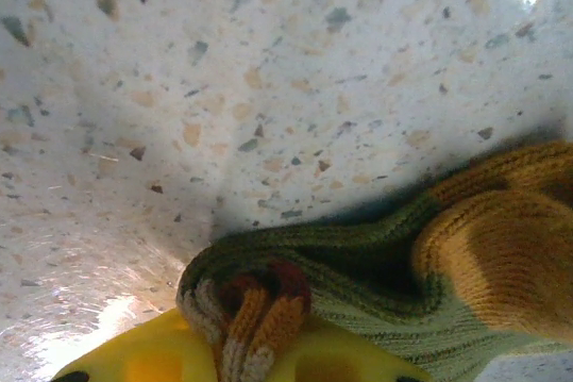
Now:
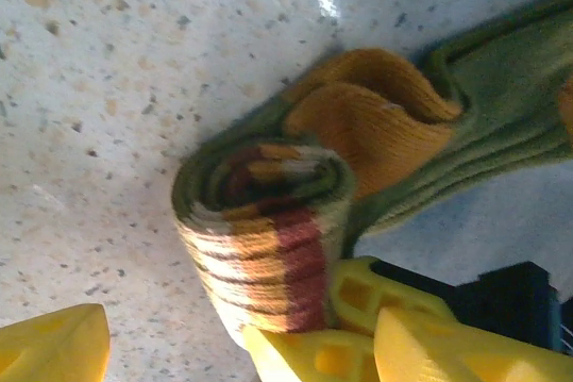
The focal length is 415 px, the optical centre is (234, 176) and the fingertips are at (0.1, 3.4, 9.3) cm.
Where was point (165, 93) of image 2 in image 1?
[280, 126]
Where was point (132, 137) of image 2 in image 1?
[217, 175]
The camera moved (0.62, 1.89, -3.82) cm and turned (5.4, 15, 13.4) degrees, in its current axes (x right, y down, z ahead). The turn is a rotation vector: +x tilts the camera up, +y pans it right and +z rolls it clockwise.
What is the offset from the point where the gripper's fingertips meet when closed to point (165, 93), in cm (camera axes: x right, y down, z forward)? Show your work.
In image 1: (280, 126)
Lens distortion: small
With the camera's turn undone = (280, 126) rotated by (-5.4, -15, -13.4) degrees = (163, 168)
Disparity in y = 168 − 93 = 75 px
Pixels from centre = 168 − 176 = -8 px
Depth = (focal length × move down − pixels from centre × move ahead) / disparity = (415 × 1.89 − (-8) × (-3.82)) / 75 = (784.35 − 30.56) / 75 = 753.79 / 75 = 10.1 cm
Right of the camera = (x − centre x) × depth / focal length = (165 − 234) × 10.1 / 415 = -1.7 cm
Down from the camera = (y − centre y) × depth / focal length = (93 − 176) × 10.1 / 415 = -2.0 cm
Offset = (right, down, depth) − fingertips = (-1.7, -2.0, 10.1) − (0.1, 3.4, 9.3) = (-1.8, -5.4, 0.8) cm
Between the fingers? no
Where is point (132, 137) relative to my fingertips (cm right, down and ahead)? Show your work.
In image 1: (217, 175)
Lens distortion: small
With the camera's turn undone = (217, 175) rotated by (-5.4, -15, -13.4) degrees = (110, 232)
Disparity in y = 232 − 137 = 95 px
Pixels from centre = 232 − 176 = 56 px
Depth = (focal length × move down − pixels from centre × move ahead) / disparity = (415 × 1.89 − 56 × (-3.82)) / 95 = (784.35 − (-213.92)) / 95 = 998.27 / 95 = 10.5 cm
Right of the camera = (x − centre x) × depth / focal length = (132 − 234) × 10.5 / 415 = -2.6 cm
Down from the camera = (y − centre y) × depth / focal length = (137 − 176) × 10.5 / 415 = -1.0 cm
Offset = (right, down, depth) − fingertips = (-2.6, -1.0, 10.5) − (0.1, 3.4, 9.3) = (-2.7, -4.4, 1.2) cm
Between the fingers? no
